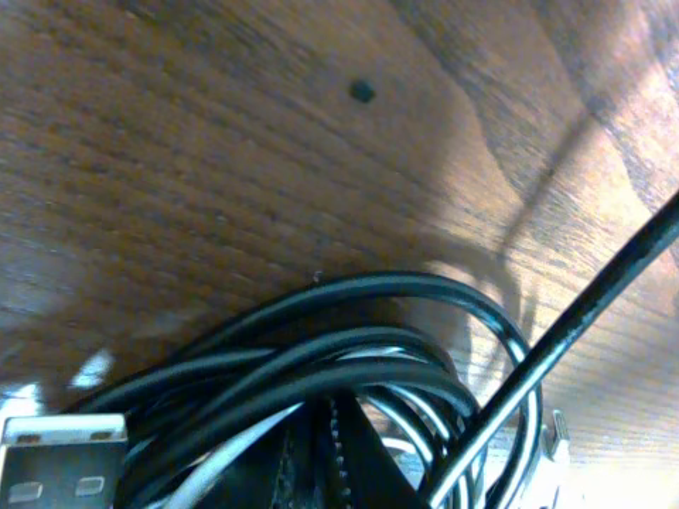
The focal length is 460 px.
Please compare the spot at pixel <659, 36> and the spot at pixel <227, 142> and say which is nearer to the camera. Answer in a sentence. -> The closer one is the spot at pixel <227, 142>.
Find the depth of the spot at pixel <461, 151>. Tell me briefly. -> Roughly 3.1 inches from the viewpoint.
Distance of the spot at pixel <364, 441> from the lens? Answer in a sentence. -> The depth is 2.8 inches.
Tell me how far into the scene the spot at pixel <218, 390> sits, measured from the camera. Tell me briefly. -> About 2.9 inches.
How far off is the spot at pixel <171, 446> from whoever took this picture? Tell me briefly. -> Close to 2.7 inches.
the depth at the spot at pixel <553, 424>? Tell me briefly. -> Estimated at 6.0 inches.
